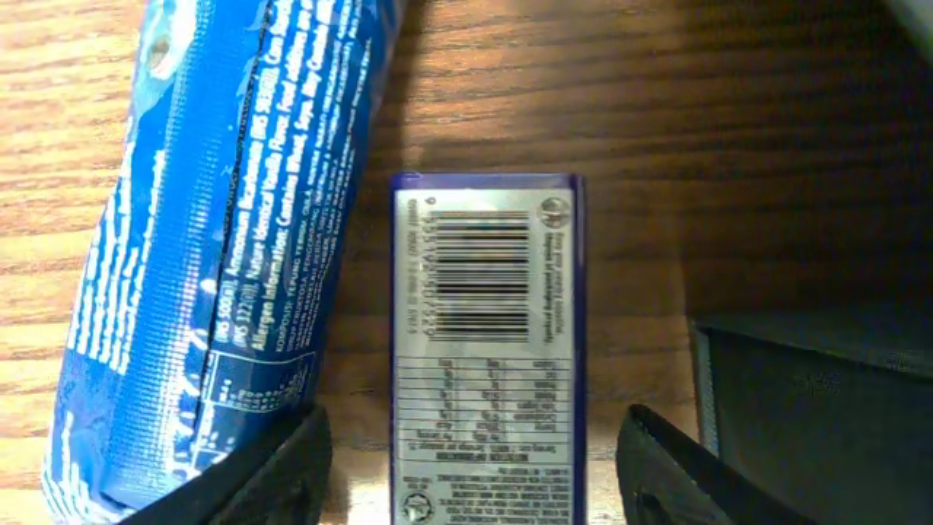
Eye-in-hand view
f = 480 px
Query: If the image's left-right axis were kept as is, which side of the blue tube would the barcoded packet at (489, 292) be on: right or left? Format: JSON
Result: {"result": "right"}
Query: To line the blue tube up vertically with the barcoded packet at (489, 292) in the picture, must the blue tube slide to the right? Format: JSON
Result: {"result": "yes"}
